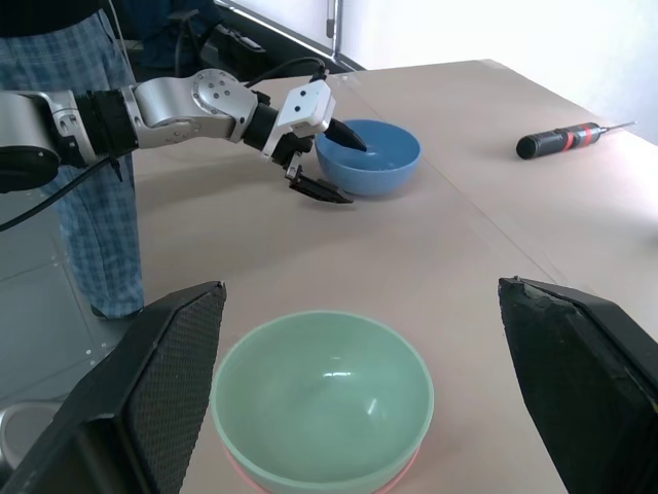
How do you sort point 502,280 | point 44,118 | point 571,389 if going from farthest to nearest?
point 44,118 → point 502,280 → point 571,389

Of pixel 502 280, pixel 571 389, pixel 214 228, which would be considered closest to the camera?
pixel 571 389

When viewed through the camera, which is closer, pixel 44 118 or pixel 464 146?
pixel 44 118

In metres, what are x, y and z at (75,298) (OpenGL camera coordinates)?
(-0.745, -0.151, -1.200)

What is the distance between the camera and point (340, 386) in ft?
0.999

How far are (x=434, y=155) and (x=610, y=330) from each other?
0.539 m

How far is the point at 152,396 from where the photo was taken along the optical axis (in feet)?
0.208

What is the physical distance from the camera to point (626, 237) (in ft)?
1.513

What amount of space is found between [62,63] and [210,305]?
29.36 inches

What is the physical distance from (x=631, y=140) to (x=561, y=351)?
0.747 metres

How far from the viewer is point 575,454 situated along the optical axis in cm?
7.2

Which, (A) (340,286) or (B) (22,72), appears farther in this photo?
(B) (22,72)

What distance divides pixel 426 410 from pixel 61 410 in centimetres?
22.0

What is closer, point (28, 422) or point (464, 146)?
point (28, 422)

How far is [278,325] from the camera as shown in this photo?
0.286m

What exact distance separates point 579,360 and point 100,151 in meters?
0.407

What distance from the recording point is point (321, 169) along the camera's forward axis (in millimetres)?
502

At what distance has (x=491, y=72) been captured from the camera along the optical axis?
2.731ft

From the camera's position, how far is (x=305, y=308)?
36.7 centimetres

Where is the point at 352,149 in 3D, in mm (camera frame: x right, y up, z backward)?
(35, 129, -533)

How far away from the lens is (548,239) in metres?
0.453

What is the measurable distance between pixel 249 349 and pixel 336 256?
0.164 meters

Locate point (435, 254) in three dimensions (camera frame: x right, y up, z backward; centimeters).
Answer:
(11.5, -0.7, -42.6)
